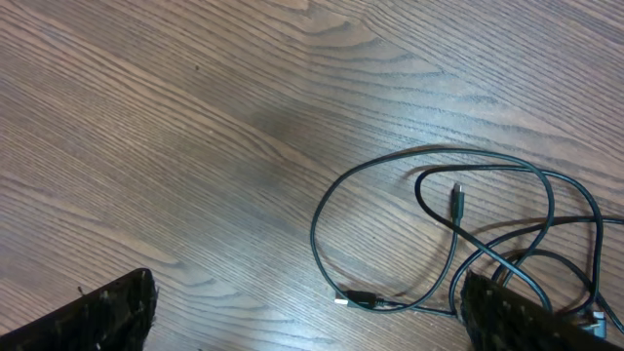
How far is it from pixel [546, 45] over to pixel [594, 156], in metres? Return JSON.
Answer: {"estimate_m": 0.107}
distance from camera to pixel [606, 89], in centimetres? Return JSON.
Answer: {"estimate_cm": 26.7}
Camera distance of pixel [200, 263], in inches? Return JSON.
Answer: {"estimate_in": 12.9}
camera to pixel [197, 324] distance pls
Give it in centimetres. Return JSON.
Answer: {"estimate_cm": 34.2}
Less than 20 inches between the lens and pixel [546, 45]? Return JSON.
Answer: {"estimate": true}
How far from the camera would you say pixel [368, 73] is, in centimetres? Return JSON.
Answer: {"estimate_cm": 28.3}
